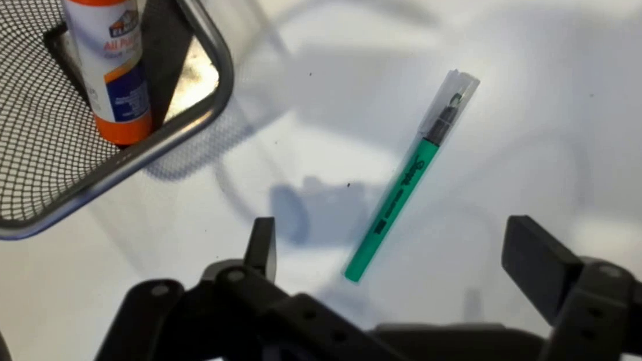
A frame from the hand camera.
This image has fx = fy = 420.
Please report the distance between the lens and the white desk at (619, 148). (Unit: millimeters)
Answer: 258 millimeters or so.
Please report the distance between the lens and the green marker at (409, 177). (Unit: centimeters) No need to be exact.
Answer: 25 centimeters from the camera.
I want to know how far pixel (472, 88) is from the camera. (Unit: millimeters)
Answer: Estimated at 244 millimeters.
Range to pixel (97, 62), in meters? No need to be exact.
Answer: I'd estimate 0.17 meters.
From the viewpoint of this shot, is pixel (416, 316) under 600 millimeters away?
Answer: yes
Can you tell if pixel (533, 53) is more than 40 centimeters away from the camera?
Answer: no
